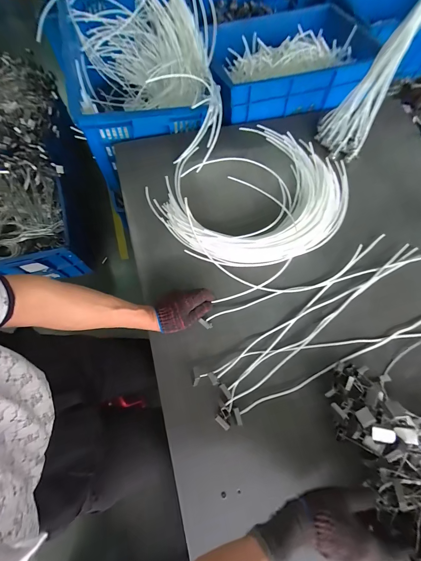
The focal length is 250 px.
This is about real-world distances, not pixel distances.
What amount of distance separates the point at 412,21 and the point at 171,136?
570mm

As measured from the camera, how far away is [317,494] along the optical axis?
0.403m

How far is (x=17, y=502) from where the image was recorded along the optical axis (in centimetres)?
26.7

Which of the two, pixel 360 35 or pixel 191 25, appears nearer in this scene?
pixel 191 25

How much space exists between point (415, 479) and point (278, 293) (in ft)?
1.307

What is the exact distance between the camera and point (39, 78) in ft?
3.660

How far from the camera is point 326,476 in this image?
473 millimetres

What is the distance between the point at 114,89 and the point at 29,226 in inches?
26.38

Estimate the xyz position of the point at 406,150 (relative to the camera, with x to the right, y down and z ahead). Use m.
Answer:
(0.600, -0.399, 0.759)

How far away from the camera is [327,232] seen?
0.644 m

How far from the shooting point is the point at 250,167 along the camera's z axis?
71.6 cm

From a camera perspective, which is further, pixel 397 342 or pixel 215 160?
pixel 215 160

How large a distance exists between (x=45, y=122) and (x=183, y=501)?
140.5 cm

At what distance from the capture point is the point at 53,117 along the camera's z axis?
109.1 centimetres

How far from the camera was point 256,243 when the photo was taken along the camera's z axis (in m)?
0.613

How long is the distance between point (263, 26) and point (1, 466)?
1168mm

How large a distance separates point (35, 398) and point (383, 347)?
2.260ft

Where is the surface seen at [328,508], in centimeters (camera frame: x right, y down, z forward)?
(18.4, 35.6, 38.6)

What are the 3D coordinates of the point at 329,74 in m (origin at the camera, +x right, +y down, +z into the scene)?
(0.326, -0.567, 0.680)

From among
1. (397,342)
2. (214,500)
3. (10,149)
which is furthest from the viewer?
(10,149)

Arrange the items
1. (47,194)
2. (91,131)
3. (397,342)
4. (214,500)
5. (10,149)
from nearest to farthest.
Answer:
(214,500)
(397,342)
(91,131)
(10,149)
(47,194)

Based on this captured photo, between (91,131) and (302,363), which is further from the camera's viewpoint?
(91,131)

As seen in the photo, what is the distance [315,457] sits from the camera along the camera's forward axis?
49.2cm
